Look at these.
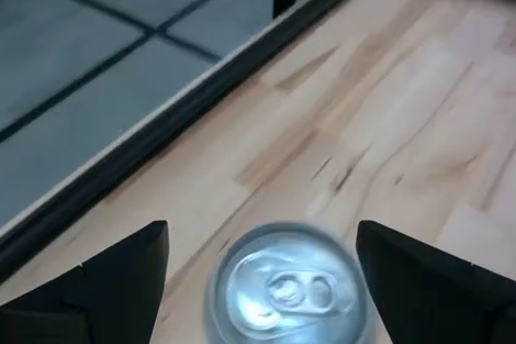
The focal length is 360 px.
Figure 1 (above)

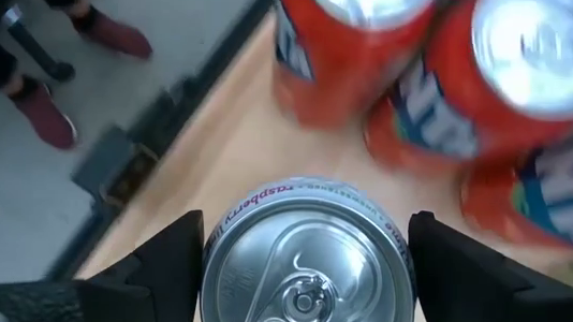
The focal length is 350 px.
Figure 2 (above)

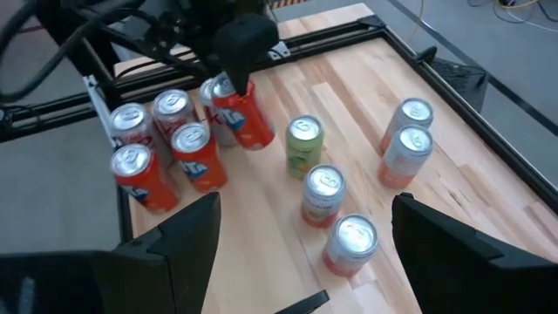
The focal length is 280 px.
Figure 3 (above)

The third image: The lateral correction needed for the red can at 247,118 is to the left.
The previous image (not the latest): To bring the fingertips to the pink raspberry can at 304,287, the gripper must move 0.003 m left, 0.006 m down and 0.020 m back.
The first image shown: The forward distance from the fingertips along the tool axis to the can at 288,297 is 0.006 m.
